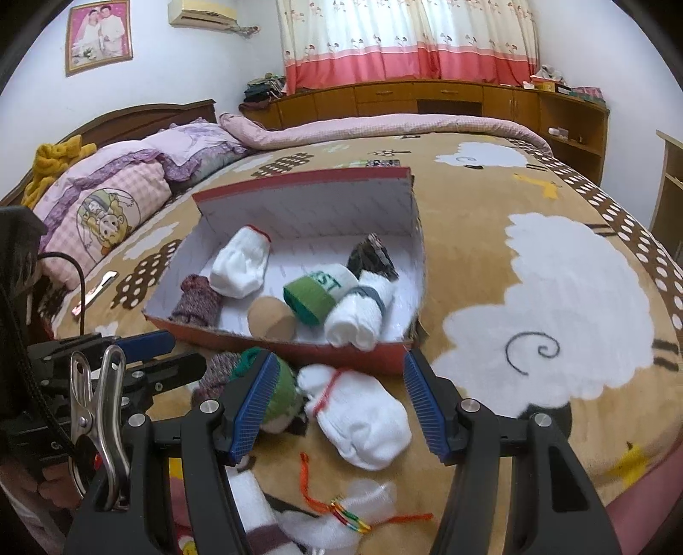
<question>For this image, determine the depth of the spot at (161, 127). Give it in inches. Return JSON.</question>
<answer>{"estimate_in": 49.0}</answer>
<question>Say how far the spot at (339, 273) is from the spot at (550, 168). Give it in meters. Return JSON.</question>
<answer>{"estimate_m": 0.709}</answer>
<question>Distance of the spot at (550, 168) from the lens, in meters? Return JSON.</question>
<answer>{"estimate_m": 0.496}</answer>
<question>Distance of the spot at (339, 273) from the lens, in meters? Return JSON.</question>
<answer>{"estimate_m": 0.219}</answer>
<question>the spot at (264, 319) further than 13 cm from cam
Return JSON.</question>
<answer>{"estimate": true}</answer>
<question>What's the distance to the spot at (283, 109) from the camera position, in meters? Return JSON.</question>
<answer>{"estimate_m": 2.063}</answer>
